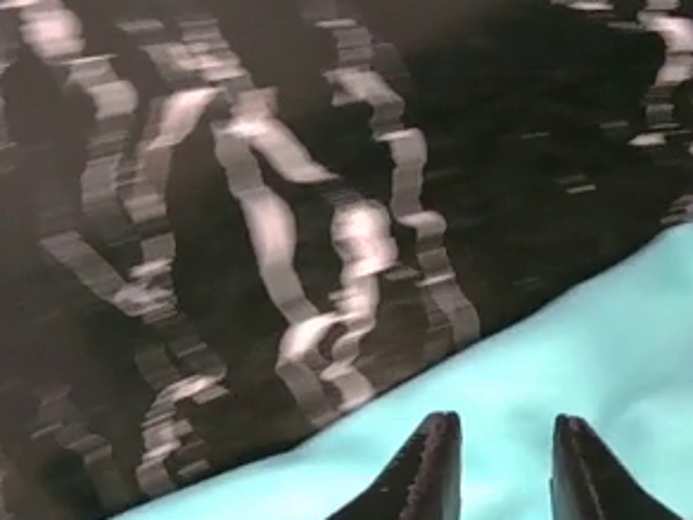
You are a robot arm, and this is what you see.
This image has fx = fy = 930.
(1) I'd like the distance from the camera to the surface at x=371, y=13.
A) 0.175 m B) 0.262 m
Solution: B
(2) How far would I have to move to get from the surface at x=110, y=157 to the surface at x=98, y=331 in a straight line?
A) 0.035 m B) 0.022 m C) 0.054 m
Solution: C
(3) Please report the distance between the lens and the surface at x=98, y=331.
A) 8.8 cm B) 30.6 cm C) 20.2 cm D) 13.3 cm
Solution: B
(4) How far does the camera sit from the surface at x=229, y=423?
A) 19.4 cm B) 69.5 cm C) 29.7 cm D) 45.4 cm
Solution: C
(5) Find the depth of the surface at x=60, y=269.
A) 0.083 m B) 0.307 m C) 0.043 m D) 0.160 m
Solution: B
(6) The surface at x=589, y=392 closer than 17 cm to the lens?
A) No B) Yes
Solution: A
